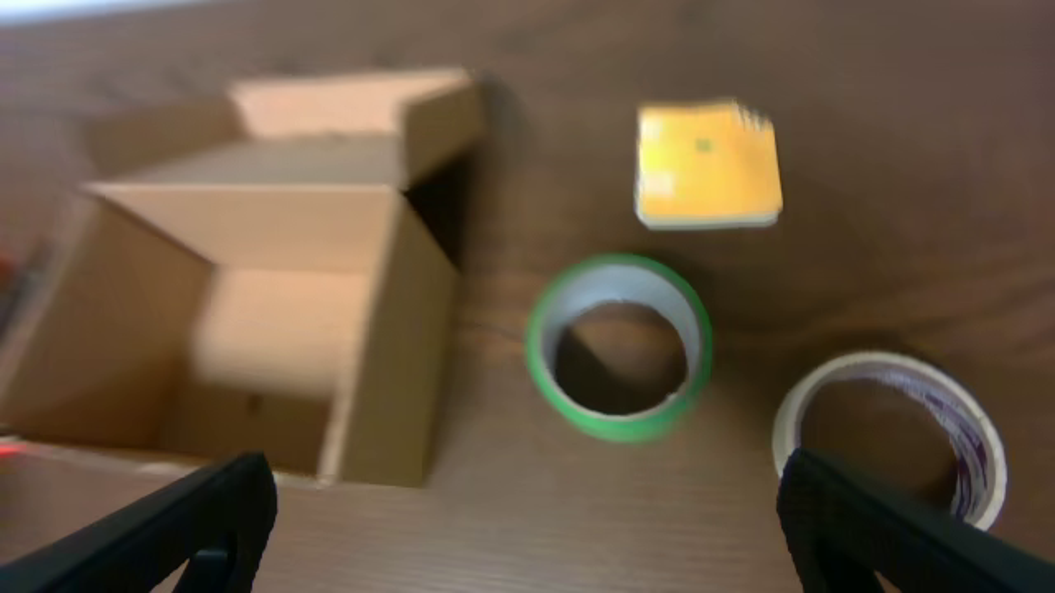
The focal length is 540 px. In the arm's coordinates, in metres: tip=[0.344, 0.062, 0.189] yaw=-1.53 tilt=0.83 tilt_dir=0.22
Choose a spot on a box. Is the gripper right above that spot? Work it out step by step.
Box: at (236, 318)
Spot straight below the gripper: (598, 504)
Offset right in the picture ≈ -0.238 m
Offset up in the picture ≈ 0.115 m
Picture right, in the arm's axes = (cos(yaw), sin(yaw)) = (cos(-1.53), sin(-1.53)) = (0.041, -0.999)
Picture up, in the arm's axes = (-sin(yaw), cos(yaw)) = (0.999, 0.041)
Move = offset right × picture right + offset up × picture up = -0.238 × (0.041, -0.999) + 0.115 × (0.999, 0.041) = (0.105, 0.242) m
Goal = tip + move = (0.344, 0.062) + (0.105, 0.242) = (0.449, 0.304) m
Length of the move = √(0.105² + 0.242²) = 0.264 m
Lined up (within 0.02 m)? 0.264 ≥ 0.02, so no
